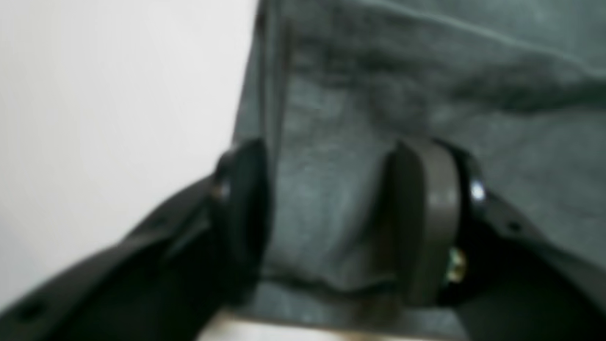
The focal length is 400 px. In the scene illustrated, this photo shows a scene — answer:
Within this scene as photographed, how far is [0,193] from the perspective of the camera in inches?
5.14

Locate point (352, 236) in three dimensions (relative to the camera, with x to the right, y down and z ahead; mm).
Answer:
(15, 19, 116)

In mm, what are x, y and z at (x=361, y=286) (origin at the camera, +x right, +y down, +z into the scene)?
(18, 35, 118)

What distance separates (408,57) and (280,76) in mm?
35

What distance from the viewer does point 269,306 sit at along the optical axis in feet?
0.41

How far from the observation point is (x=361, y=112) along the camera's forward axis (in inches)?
4.45

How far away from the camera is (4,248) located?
134mm

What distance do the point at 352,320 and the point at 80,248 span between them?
9.0 centimetres

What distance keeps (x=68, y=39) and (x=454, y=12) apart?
0.11 meters

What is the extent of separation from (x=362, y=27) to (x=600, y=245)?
0.10 m

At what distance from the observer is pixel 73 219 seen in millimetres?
131

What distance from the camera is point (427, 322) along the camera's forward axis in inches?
4.98

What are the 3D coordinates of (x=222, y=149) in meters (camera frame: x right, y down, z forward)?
(-0.025, -0.006, 0.127)

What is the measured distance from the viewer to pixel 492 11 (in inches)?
4.35

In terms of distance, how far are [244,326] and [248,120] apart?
2.68 inches

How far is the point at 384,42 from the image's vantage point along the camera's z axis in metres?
0.11

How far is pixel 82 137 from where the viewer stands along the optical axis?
0.13 metres

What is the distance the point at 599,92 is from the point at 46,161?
6.70 inches
